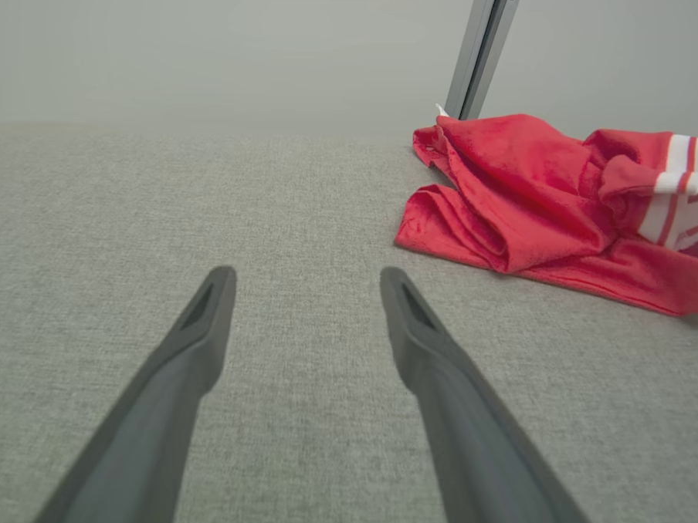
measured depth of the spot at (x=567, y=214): 231 millimetres
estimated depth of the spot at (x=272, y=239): 222 millimetres
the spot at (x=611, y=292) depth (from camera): 211 millimetres
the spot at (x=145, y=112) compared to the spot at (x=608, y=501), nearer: The spot at (x=608, y=501)
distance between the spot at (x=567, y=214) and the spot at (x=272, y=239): 175 millimetres
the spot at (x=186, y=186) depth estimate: 261 millimetres
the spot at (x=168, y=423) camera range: 65 millimetres
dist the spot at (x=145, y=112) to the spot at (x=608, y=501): 763 millimetres
